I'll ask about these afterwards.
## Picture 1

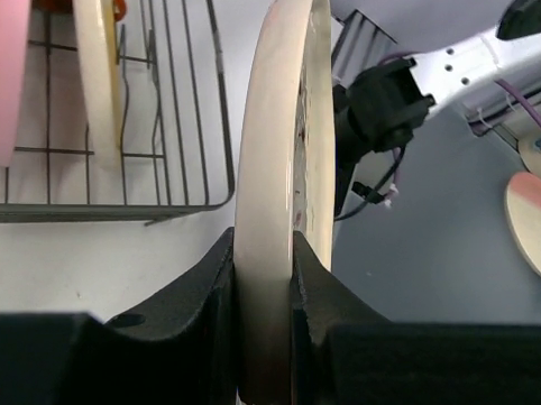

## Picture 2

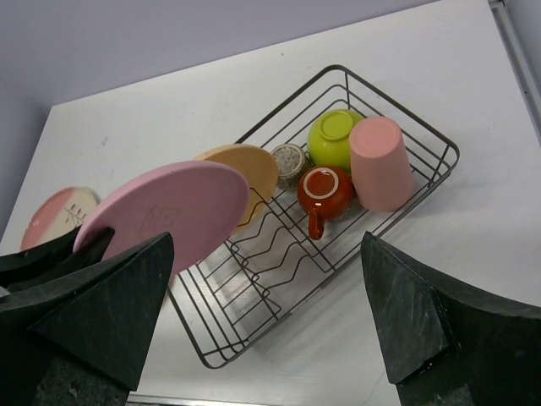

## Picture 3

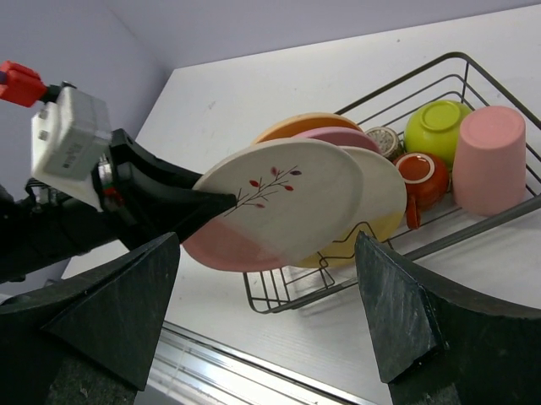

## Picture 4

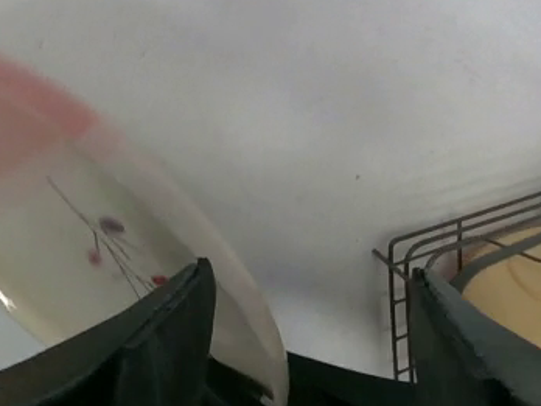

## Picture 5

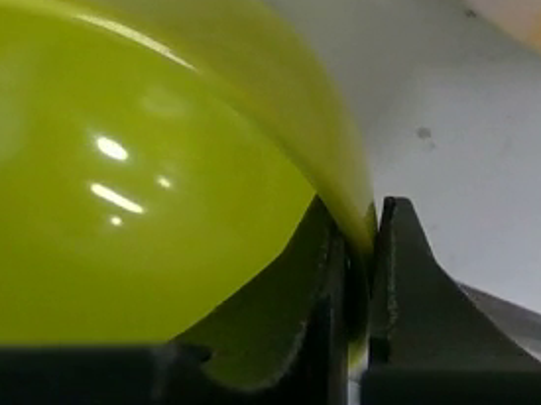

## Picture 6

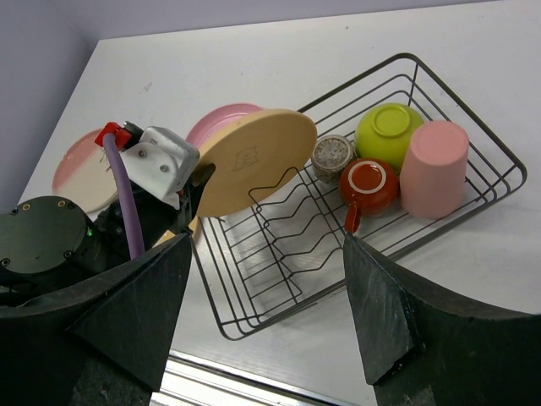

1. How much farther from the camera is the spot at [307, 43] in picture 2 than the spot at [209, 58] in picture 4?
14.2 inches.
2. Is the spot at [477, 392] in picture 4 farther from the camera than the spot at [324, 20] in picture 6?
No.
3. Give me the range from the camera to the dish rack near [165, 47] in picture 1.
19.7 inches.
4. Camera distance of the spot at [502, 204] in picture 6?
18.3 inches.
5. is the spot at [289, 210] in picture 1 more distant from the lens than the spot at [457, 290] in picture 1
No.
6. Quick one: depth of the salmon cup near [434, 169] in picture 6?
14.3 inches.
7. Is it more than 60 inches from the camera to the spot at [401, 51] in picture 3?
No.
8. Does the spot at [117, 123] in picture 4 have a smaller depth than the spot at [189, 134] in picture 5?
No.
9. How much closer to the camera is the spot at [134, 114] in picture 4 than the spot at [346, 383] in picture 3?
3.9 inches.
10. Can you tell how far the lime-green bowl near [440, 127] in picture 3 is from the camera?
18.1 inches.
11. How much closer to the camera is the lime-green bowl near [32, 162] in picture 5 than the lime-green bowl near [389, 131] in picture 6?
11.1 inches.
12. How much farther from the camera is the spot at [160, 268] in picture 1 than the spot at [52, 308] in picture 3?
13.6 inches.
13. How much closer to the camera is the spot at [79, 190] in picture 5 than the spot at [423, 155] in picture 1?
19.2 inches.
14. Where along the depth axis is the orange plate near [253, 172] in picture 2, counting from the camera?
18.6 inches.
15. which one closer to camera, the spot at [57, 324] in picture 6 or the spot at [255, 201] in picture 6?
The spot at [57, 324] in picture 6.
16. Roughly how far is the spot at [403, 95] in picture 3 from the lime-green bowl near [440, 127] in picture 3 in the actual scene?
7.2 inches.
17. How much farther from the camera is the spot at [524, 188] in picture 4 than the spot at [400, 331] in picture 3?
15.2 inches.
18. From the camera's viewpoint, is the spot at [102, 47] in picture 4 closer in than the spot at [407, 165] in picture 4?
Yes.
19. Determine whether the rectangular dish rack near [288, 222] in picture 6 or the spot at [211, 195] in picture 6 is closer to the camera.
The spot at [211, 195] in picture 6.
